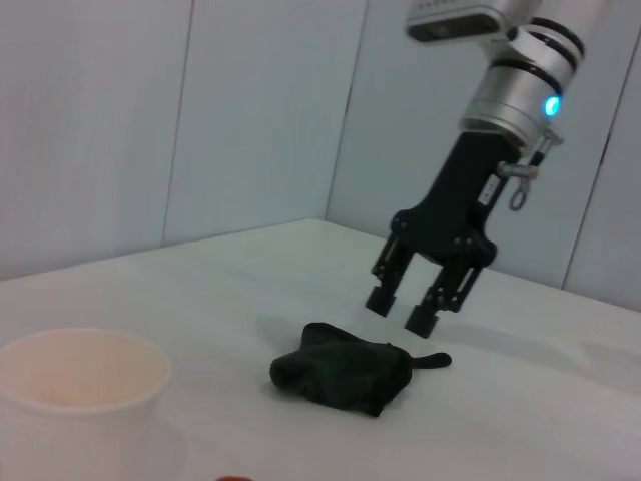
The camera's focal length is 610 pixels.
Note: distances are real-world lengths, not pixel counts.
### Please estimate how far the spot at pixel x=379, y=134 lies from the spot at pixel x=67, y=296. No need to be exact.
about 60 centimeters

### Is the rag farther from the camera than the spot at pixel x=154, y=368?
yes

